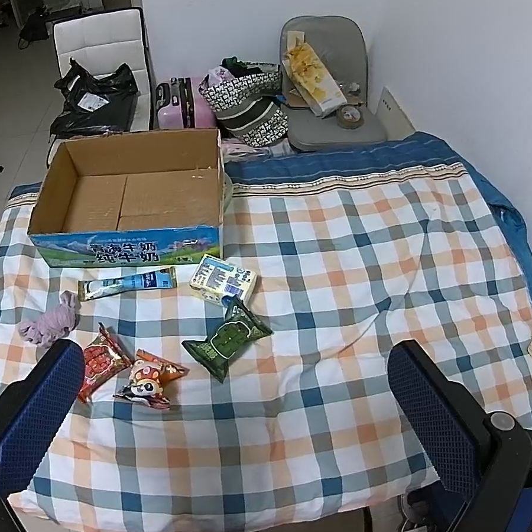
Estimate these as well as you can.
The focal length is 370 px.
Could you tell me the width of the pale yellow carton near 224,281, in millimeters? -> 66 millimeters
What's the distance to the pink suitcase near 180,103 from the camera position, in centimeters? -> 138.1 centimeters
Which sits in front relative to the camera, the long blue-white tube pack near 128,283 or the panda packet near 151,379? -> the panda packet
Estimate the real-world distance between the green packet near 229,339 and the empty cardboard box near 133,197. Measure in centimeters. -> 37.9 centimeters
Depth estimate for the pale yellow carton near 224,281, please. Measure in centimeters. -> 58.5 centimeters
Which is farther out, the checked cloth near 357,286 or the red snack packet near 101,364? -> the checked cloth
